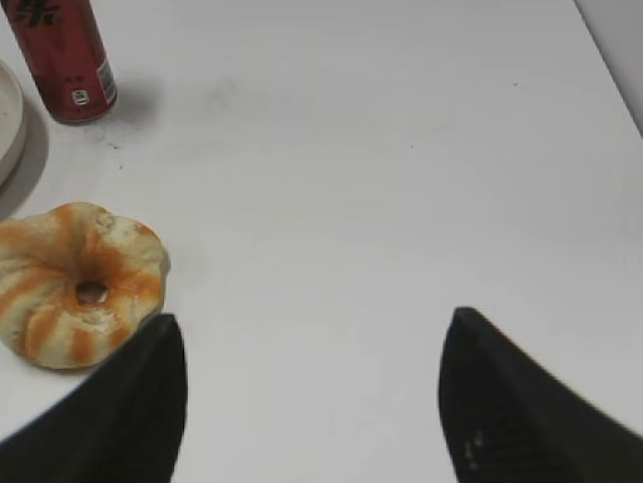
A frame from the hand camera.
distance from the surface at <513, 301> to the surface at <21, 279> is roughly 285 millimetres
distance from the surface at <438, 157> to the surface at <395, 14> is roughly 180 millimetres
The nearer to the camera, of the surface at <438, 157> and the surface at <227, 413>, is the surface at <227, 413>.
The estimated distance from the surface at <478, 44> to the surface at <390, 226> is 213 millimetres.
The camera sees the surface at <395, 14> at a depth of 554 millimetres.
